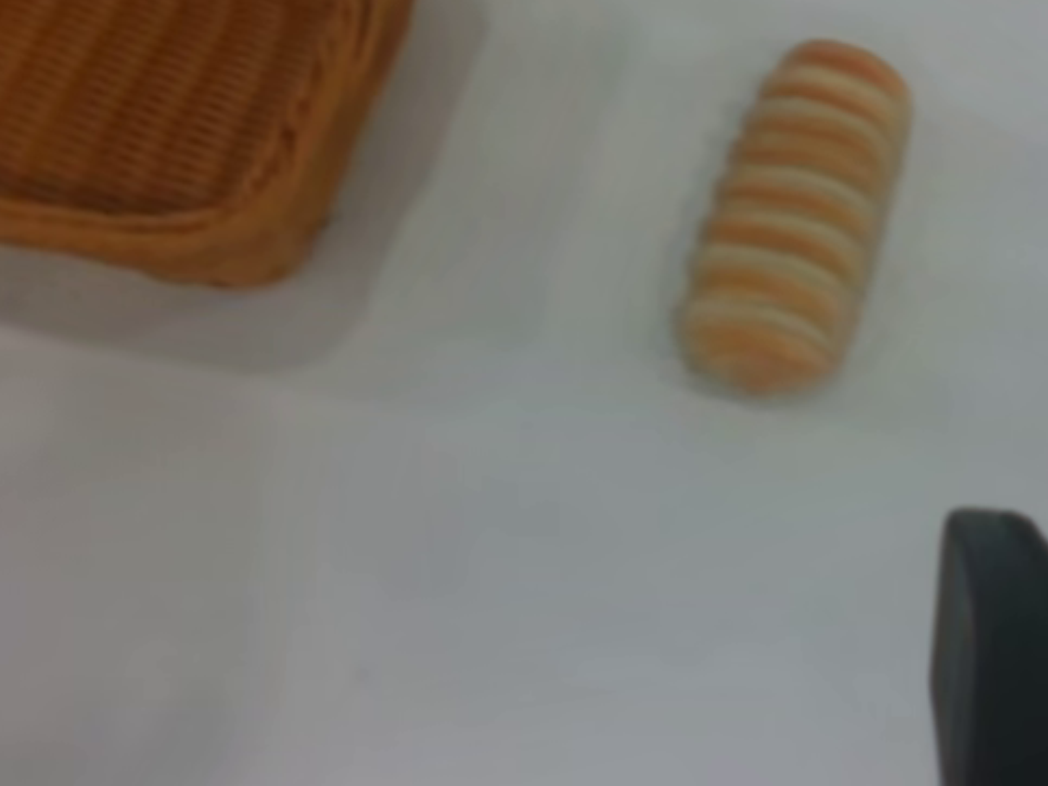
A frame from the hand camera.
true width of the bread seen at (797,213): 6 centimeters
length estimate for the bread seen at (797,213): 14 centimeters
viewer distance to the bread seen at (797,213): 47 centimeters
